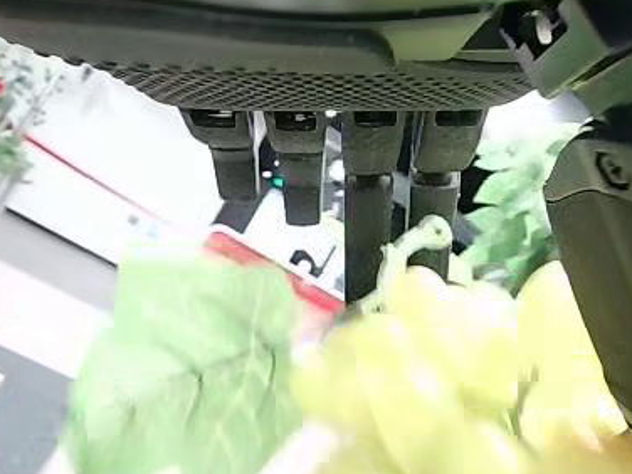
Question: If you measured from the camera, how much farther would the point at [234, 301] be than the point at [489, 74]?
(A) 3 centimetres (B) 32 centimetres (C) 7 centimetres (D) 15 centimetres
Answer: (C) 7 centimetres

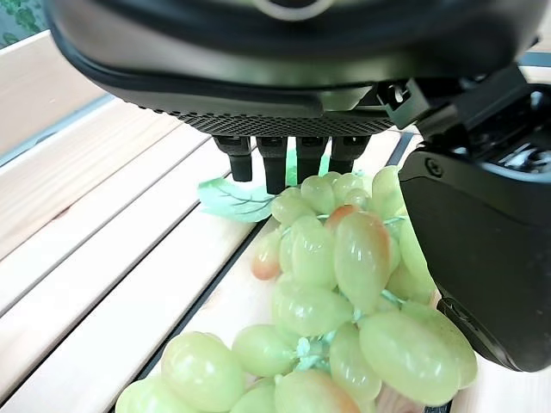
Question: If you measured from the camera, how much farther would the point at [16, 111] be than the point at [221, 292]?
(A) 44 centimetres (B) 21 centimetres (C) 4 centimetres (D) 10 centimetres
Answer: (C) 4 centimetres

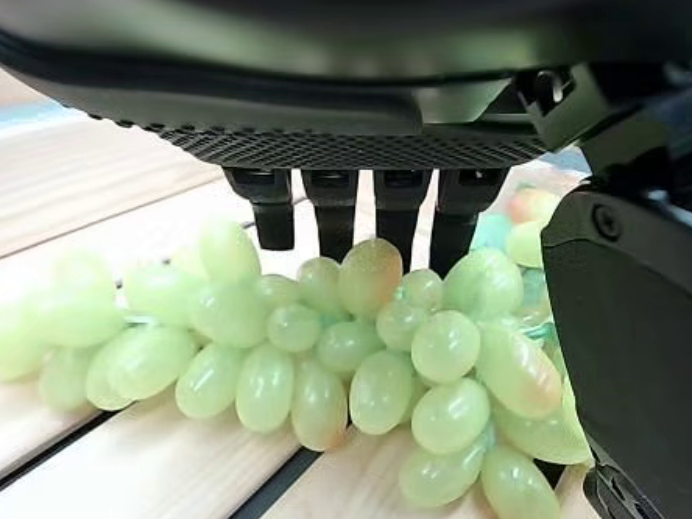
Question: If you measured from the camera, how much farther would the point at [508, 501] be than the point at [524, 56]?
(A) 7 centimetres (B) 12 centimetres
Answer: (A) 7 centimetres

